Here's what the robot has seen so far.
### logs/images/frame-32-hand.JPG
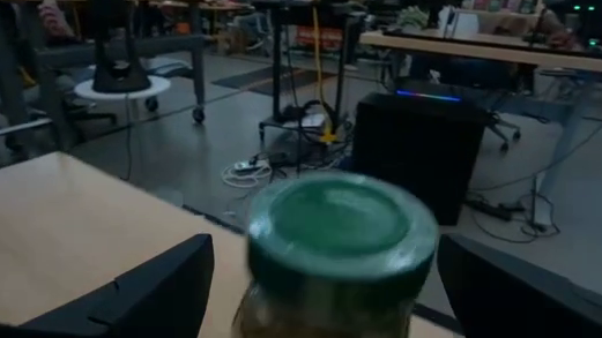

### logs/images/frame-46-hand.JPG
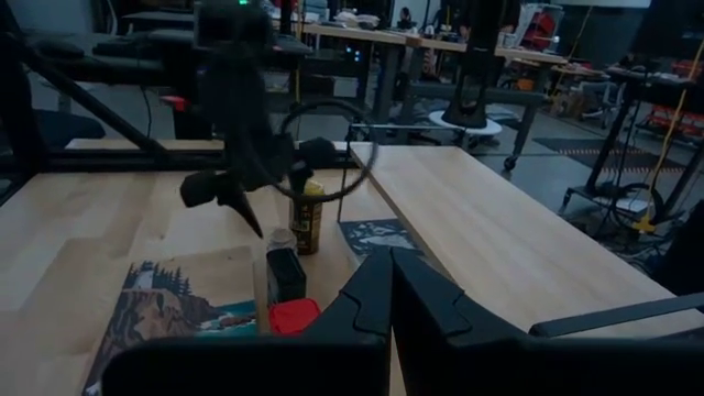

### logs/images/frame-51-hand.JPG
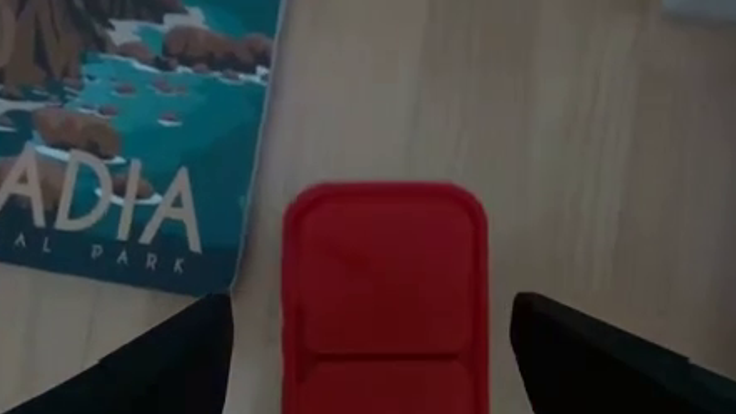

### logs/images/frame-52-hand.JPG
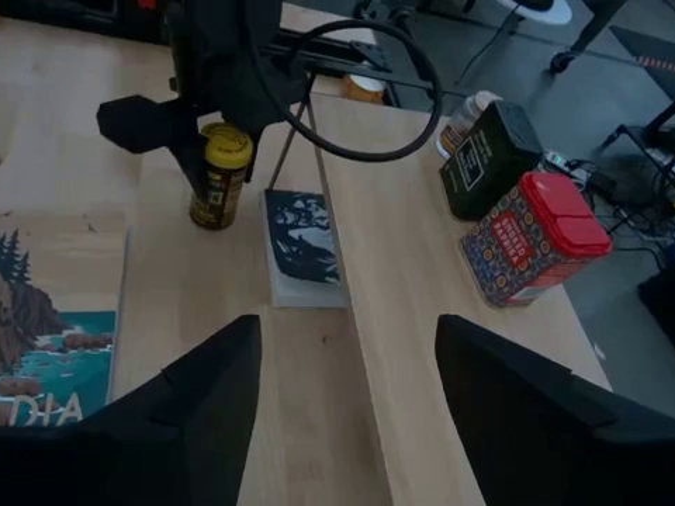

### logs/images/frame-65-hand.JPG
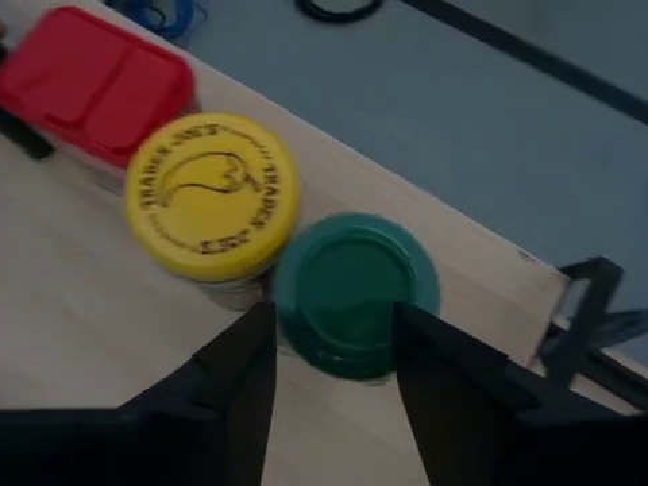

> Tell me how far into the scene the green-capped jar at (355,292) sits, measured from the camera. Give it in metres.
Depth: 0.11 metres.
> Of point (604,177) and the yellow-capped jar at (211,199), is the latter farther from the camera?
No
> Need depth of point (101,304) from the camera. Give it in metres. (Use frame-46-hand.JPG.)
Maybe 0.41 metres.
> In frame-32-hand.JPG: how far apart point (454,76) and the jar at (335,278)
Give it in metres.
roughly 2.80 metres
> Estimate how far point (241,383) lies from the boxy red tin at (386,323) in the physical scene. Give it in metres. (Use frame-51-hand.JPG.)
They're about 0.10 metres apart.
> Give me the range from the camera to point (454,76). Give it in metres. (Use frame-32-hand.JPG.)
Roughly 2.59 metres from the viewpoint.
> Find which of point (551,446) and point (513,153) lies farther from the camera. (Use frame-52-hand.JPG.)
Looks like point (513,153).
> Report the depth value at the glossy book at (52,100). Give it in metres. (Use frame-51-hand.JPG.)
It's 0.18 metres away.
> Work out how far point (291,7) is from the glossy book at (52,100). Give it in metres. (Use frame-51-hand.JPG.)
About 0.09 metres, straight-line.
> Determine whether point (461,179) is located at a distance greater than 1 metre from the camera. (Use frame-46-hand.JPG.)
No
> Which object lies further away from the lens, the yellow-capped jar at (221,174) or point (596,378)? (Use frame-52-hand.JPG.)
That would be the yellow-capped jar at (221,174).
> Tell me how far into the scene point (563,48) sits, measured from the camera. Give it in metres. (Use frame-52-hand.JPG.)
3.11 metres from the camera.
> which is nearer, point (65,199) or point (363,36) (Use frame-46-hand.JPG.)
Point (65,199) is the nearer one.
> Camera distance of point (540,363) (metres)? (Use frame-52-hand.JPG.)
Roughly 0.08 metres.
